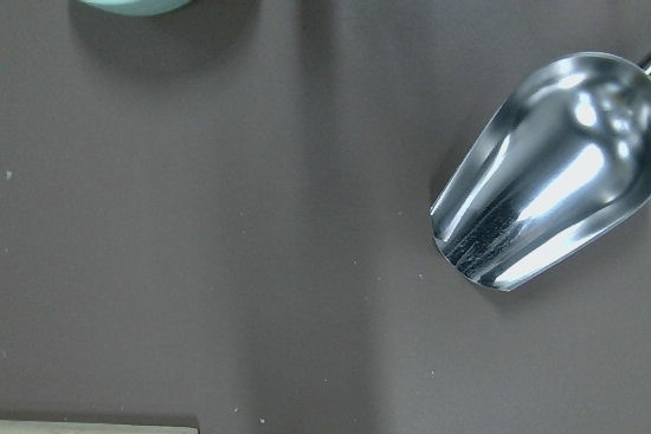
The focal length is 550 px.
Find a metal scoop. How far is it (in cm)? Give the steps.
Pixel: (556, 170)
Edges: (550, 63), (644, 203)
Span in the image = sqrt((644 - 550)^2 + (203 - 63)^2) = 169 px
True span: about 9.4 cm
Distance from the camera = focal length * true span / span in the image = 550 * 9.4 / 169 = 30.6 cm
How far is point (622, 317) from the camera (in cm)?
34.3
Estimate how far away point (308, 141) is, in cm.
36.1
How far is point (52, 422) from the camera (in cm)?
37.5
